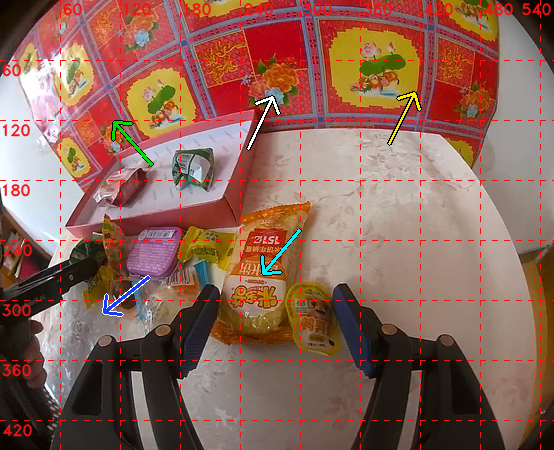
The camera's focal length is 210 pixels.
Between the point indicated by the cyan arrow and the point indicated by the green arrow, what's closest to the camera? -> the point indicated by the cyan arrow
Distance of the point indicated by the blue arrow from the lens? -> 13.8 cm
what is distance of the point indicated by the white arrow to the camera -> 22.7 cm
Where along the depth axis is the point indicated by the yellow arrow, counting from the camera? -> 18.6 cm
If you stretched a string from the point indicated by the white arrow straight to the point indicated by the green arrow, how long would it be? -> 26.4 cm
